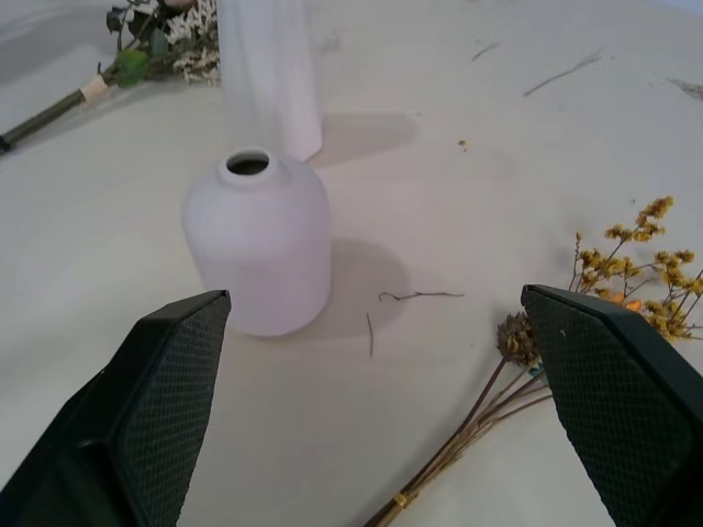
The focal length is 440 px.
Would a 1 in slot accommodate the tall vase at [255, 214] widthwise? True or false?
false

How far away from the viewer does the tall vase at [255, 214] sit in inches?
It's roughly 7.5 in from the lens.

